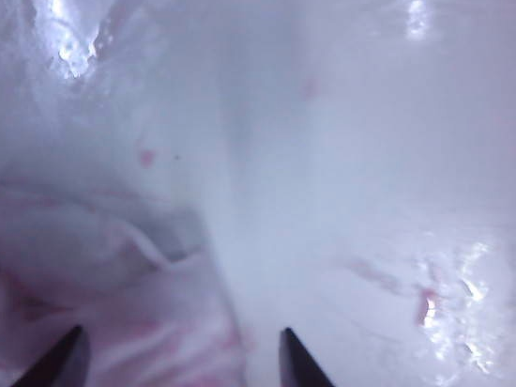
Prompt: To lose sight of the cherry juice seen at (145, 159) as quickly as possible by panning, which way should the camera go, right or left? Return JSON.
Response: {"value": "right"}

Prompt: If your eyes travel up the frame, which of the cherry juice seen at (145, 159) or the wet wipes seen at (95, 293) is the final one they meet? Return JSON.
Response: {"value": "the cherry juice"}

